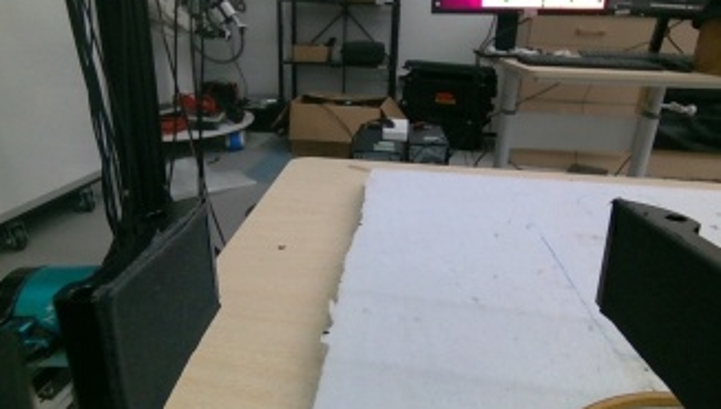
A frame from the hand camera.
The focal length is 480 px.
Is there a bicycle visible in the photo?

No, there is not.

Is the distance from the camera to the spot at (463,259) smaller than the distance from the camera to the spot at (171,133)?

yes

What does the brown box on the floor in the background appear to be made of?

Cardboard

Estimate the camera's range to the spot at (111,354). (in metres)

0.065m

I'd like to know how much farther the spot at (372,87) is than the spot at pixel (270,321) from where the camera is. (in metres)

3.047m

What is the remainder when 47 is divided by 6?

The remainder is 5.

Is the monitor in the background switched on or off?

The monitor is switched on.

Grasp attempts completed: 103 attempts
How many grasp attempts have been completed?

103 attempts

